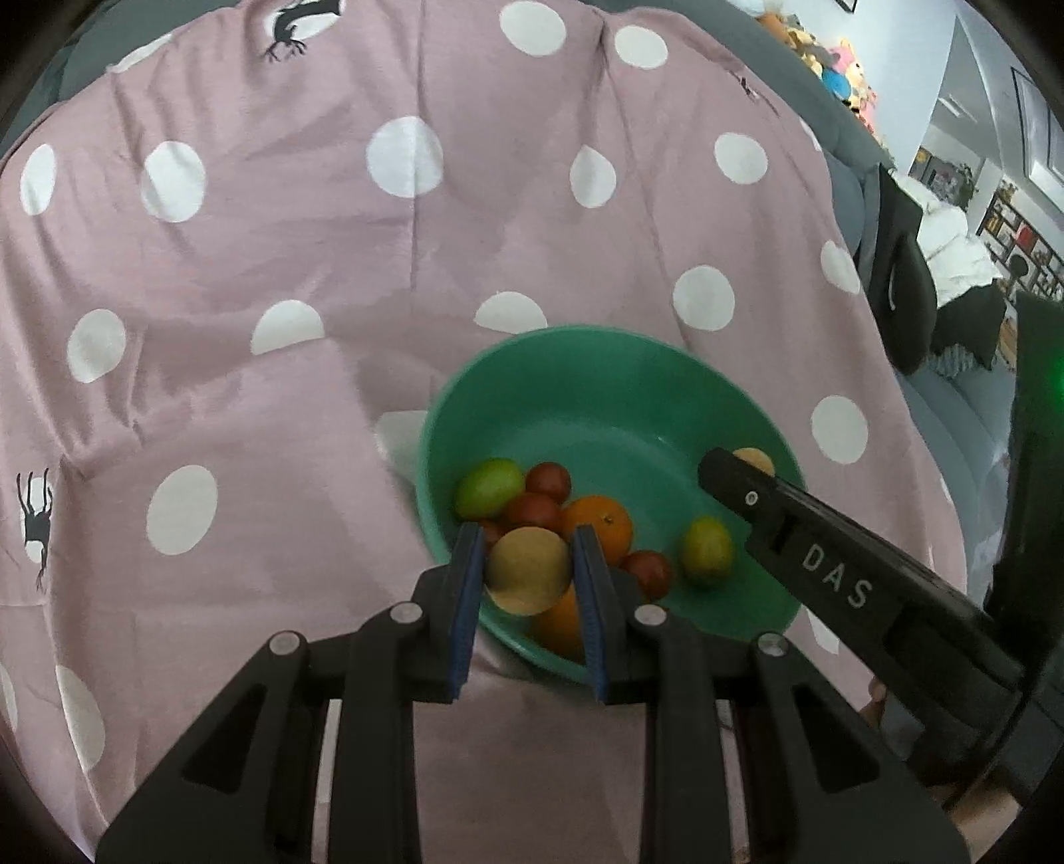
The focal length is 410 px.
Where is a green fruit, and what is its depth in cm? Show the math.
Pixel: (485, 490)
Endpoints: (469, 472), (503, 507)
Apparent size = sqrt((503 - 469)**2 + (507 - 472)**2) = 49 px
Real size ~ 2.7 cm
Distance = focal length * real size / apparent size = 410 * 2.7 / 49 = 22.6 cm
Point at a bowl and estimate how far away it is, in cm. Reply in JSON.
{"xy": [618, 406], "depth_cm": 27.7}
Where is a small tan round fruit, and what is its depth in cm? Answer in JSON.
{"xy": [530, 571], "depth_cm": 11.4}
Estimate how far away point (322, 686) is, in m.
0.066
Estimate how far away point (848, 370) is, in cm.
32.8
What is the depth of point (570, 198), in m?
0.365
